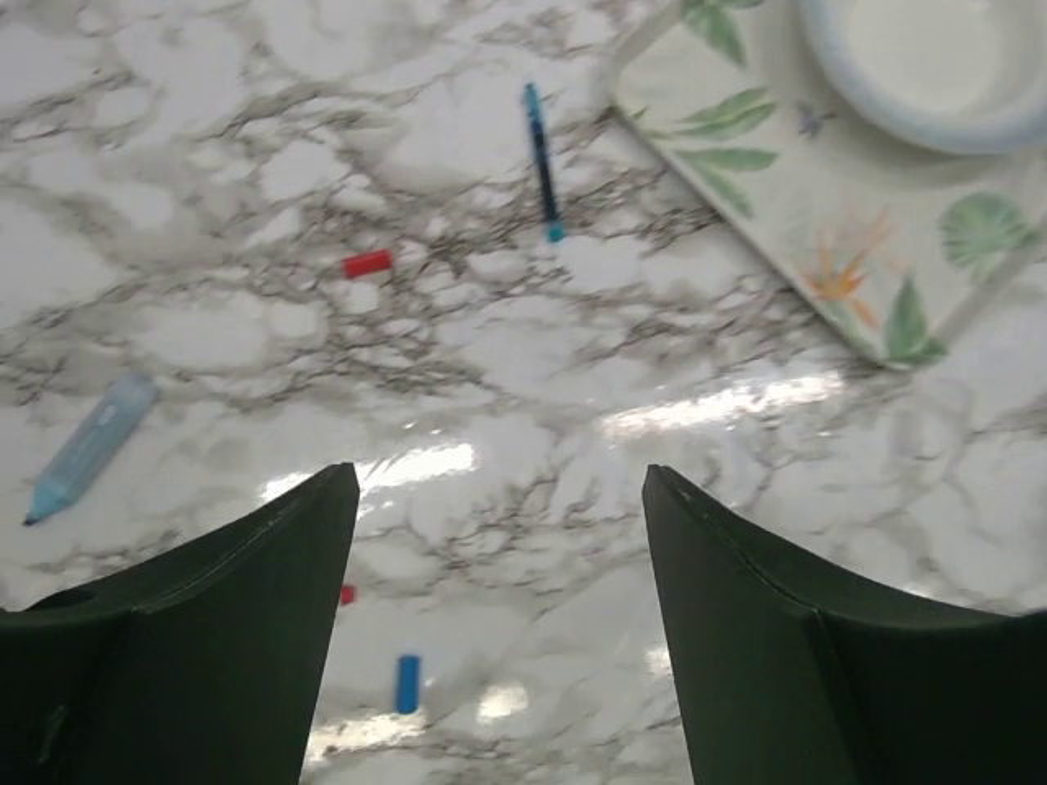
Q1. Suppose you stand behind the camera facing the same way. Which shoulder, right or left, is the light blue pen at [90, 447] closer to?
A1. Left.

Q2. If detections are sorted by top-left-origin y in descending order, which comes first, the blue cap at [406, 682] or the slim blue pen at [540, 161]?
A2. The blue cap.

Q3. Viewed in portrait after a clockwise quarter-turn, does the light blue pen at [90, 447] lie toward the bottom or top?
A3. Top.

